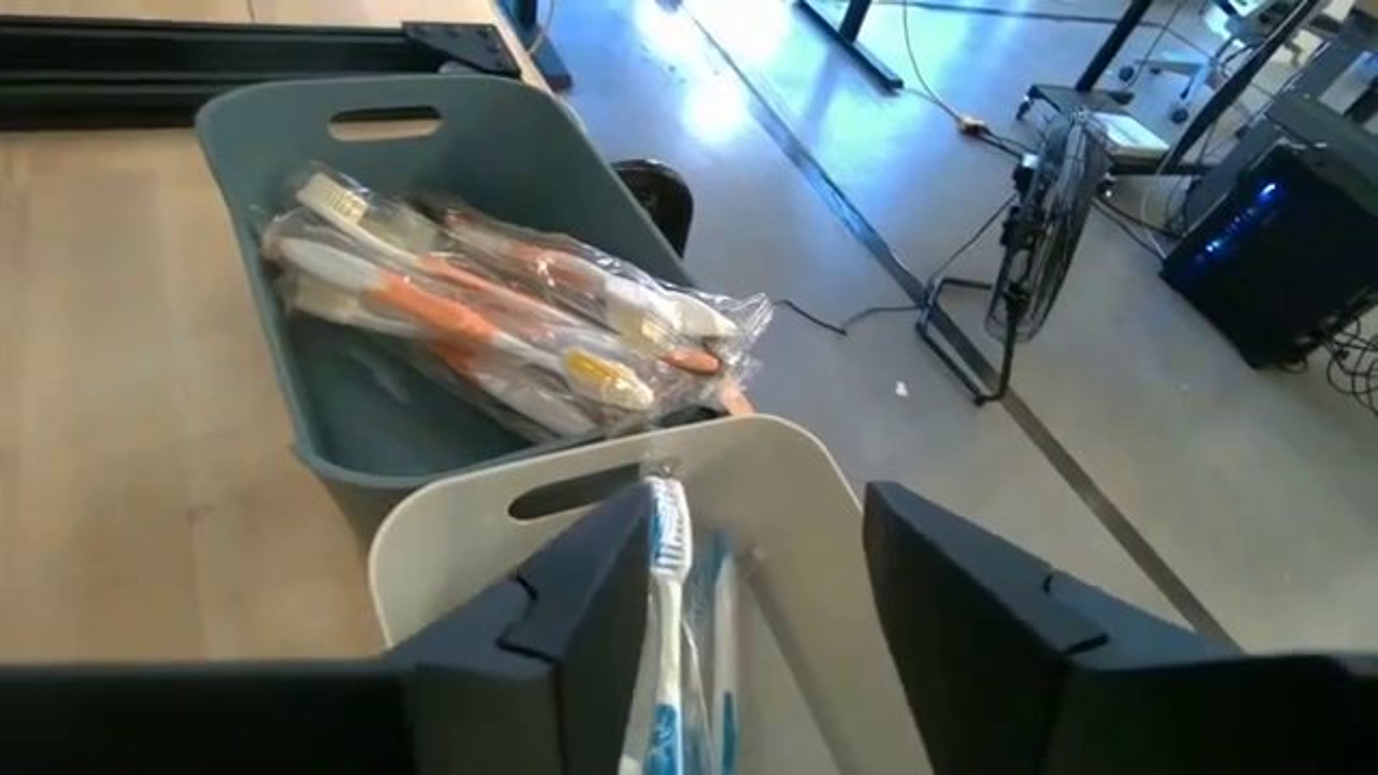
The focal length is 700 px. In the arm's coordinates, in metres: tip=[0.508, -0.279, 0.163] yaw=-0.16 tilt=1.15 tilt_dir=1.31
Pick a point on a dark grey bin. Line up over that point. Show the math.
Dark grey bin: pixel (390, 433)
Spot straight below the gripper: (650, 739)
Error right in the image ≈ -0.105 m
Error up in the image ≈ 0.118 m
Image right, in the arm's axes = (cos(yaw), sin(yaw)) = (cos(-0.16), sin(-0.16)) = (0.987, -0.159)
Image up, in the arm's axes = (-sin(yaw), cos(yaw)) = (0.159, 0.987)
Move = error right * image right + error up * image up = -0.105 * (0.987, -0.159) + 0.118 * (0.159, 0.987) = (-0.085, 0.133) m
New position = tip + move = (0.508, -0.279) + (-0.085, 0.133) = (0.423, -0.146) m
Distance to move = sqrt((-0.085)^2 + 0.133^2) = 0.158 m
Already lined up (within 0.02 m)? 0.158 >= 0.02, so no
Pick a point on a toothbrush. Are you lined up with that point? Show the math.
Toothbrush: pixel (595, 375)
Spot straight below the gripper: (650, 739)
Error right in the image ≈ -0.029 m
Error up in the image ≈ 0.091 m
Image right, in the arm's axes = (cos(yaw), sin(yaw)) = (cos(-0.16), sin(-0.16)) = (0.987, -0.159)
Image up, in the arm's axes = (-sin(yaw), cos(yaw)) = (0.159, 0.987)
Move = error right * image right + error up * image up = -0.029 * (0.987, -0.159) + 0.091 * (0.159, 0.987) = (-0.014, 0.094) m
New position = tip + move = (0.508, -0.279) + (-0.014, 0.094) = (0.494, -0.185) m
Distance to move = sqrt((-0.014)^2 + 0.094^2) = 0.095 m
Lined up (within 0.02 m)? 0.095 >= 0.02, so no
